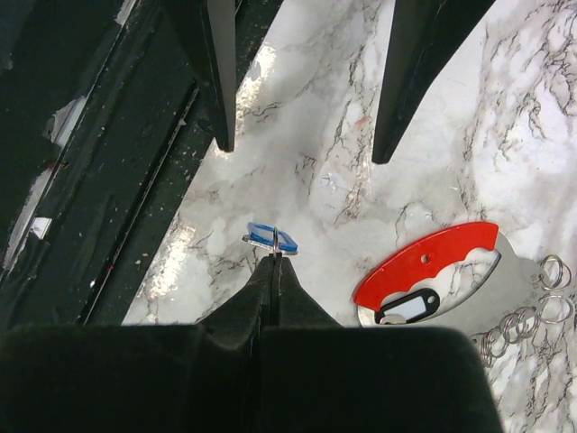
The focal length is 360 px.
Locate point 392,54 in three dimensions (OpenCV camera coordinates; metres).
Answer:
(0.039, -0.063, 0.135)

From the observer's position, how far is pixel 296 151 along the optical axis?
0.26 m

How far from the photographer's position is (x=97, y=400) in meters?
0.03

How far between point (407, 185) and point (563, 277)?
13.6 cm

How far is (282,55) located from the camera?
25.5 cm

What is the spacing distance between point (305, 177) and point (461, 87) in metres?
0.13

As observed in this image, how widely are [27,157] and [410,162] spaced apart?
0.905 feet

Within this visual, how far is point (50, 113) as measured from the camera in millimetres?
250

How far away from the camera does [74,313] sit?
0.843 feet

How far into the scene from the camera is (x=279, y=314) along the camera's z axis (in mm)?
88

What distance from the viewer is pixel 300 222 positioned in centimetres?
25.7

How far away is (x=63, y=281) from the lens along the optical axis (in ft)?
0.84

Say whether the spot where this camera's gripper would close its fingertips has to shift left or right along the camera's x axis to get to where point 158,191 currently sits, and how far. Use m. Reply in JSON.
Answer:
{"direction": "left", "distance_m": 0.092}

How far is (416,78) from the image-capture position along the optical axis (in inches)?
4.51

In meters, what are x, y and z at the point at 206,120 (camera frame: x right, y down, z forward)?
(-0.062, -0.072, 0.261)

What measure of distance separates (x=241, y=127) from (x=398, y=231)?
0.14 m

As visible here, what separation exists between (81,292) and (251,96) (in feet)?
0.62

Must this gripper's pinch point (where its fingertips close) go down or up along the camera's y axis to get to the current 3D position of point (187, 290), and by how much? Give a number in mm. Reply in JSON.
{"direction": "down", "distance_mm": 32}

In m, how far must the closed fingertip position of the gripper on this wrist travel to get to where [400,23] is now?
0.10

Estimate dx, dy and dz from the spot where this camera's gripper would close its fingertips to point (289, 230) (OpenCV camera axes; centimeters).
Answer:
(0.5, -1.1, 10.8)

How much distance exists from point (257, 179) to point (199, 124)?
0.06 metres

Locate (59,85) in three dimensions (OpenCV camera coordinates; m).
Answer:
(-0.165, -0.095, 0.250)
